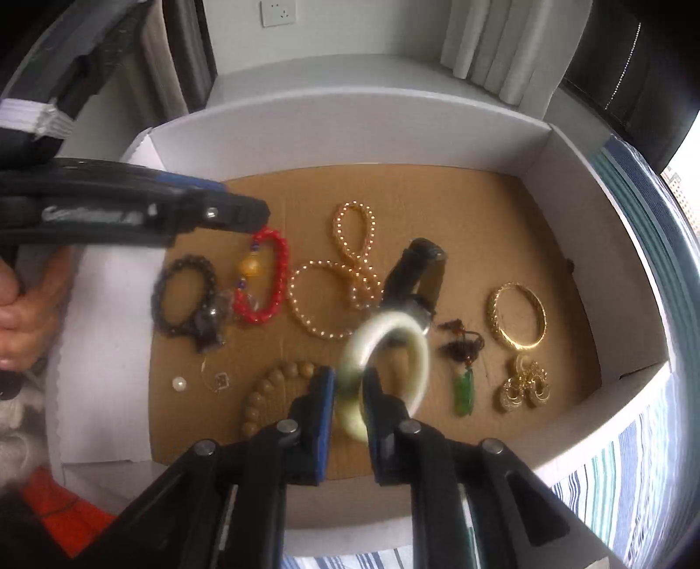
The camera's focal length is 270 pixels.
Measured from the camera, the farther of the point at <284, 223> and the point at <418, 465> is the point at <284, 223>.
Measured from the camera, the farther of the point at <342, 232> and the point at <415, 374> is the point at <342, 232>.
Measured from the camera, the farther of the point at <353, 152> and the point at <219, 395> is the point at <353, 152>.
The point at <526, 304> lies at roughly 21.4 cm from the camera.
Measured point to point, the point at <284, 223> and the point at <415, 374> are 17.3 cm apart.
